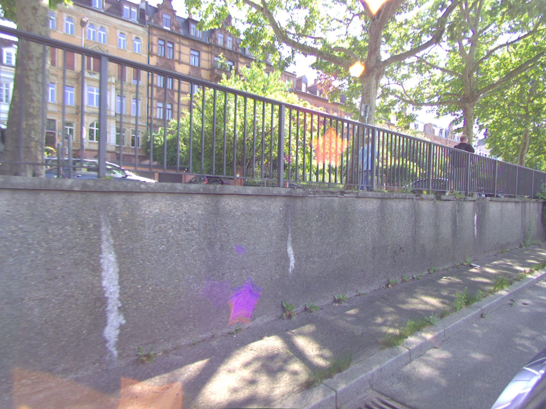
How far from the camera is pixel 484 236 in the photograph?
826 cm

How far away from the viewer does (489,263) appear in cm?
752

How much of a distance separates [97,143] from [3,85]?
39.2 m

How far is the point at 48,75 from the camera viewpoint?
2.40 meters

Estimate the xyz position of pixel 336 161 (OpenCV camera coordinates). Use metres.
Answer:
(0.89, -0.57, 4.75)

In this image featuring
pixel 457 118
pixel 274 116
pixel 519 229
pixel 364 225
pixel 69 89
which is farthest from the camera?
pixel 457 118

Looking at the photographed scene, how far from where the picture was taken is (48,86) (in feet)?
7.86

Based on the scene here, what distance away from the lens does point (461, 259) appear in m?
7.33

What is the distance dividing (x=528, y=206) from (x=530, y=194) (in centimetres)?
117

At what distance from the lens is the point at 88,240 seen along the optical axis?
8.26ft

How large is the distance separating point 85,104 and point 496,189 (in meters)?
10.1

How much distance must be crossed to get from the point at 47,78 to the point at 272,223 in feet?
7.89

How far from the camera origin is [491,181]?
29.7ft

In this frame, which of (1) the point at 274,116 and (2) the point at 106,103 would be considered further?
(1) the point at 274,116

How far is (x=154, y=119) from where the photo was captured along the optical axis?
9.70ft

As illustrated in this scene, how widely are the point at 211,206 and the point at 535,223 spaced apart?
40.4 ft

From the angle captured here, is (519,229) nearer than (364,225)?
No

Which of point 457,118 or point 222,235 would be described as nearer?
point 222,235

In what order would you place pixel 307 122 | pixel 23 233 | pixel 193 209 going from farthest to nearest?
pixel 307 122 → pixel 193 209 → pixel 23 233

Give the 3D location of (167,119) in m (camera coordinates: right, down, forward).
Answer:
(-0.97, -0.75, 3.06)

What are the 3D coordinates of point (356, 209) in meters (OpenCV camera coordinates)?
(1.17, 0.07, 4.80)

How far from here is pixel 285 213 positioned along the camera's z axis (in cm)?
391

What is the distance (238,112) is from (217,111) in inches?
9.9
